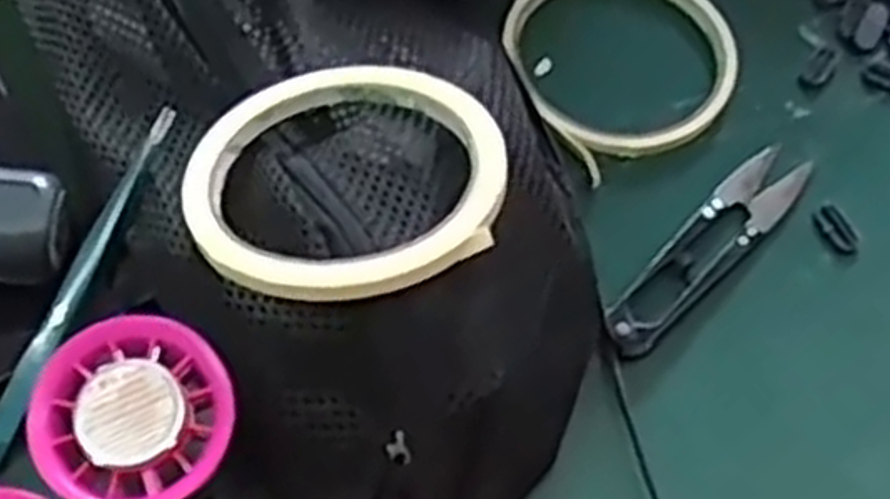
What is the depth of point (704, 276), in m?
0.40
